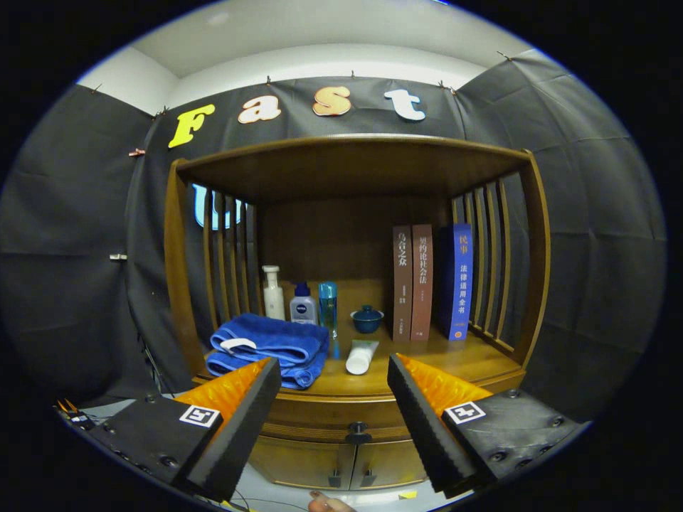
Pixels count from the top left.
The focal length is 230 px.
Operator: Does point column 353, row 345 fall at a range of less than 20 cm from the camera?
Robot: No.
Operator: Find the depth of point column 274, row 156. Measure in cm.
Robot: 28.0
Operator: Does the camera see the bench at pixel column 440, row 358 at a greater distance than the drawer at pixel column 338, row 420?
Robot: Yes.
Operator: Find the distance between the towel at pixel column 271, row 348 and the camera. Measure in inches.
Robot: 12.1
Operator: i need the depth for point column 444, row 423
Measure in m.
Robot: 0.057
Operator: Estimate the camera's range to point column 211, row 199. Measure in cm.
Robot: 37.7
